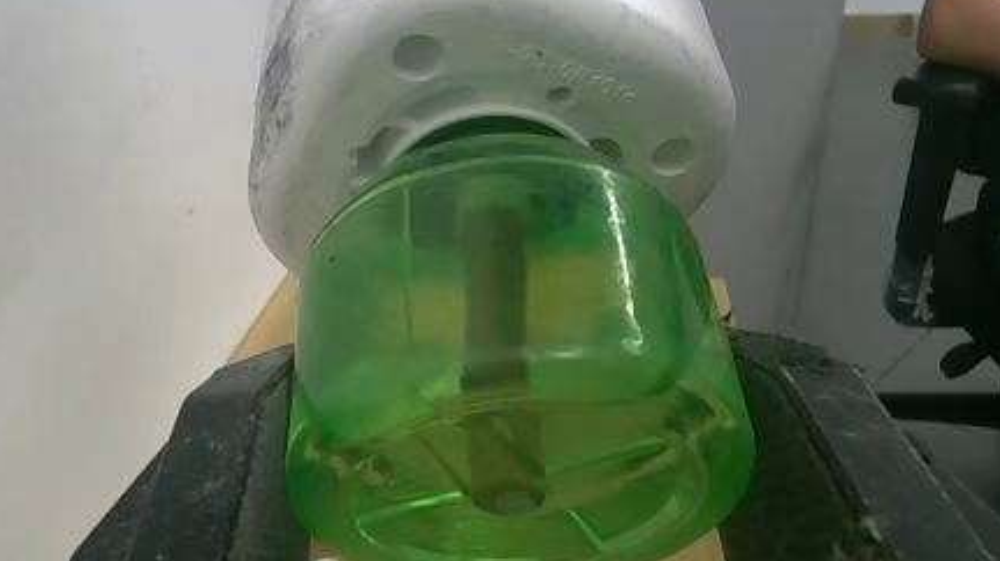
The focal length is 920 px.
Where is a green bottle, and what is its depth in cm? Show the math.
Pixel: (451, 457)
Edge pixels: (298, 355), (729, 355)
Apparent size = 729 − 298 = 431 px
Physical size ≈ 3.9 cm
Depth = focal length × physical size / apparent size = 920 × 3.9 / 431 = 8.3 cm
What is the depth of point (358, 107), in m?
0.095
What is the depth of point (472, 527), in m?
0.088
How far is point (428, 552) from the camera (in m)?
0.091
